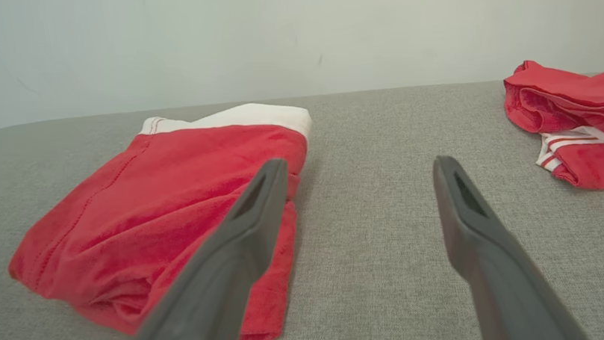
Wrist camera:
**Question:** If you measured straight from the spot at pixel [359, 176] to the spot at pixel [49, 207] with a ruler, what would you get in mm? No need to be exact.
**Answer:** 266 mm

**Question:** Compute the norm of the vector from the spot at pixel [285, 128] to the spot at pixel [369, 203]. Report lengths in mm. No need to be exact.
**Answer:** 81 mm

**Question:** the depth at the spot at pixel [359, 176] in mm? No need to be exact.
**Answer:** 291 mm

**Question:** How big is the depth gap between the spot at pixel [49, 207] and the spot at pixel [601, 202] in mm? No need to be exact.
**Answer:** 139 mm

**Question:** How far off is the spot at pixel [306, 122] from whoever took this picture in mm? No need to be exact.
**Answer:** 283 mm

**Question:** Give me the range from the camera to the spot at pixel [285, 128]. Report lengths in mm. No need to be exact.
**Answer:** 269 mm

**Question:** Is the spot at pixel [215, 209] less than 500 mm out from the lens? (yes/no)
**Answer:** Yes

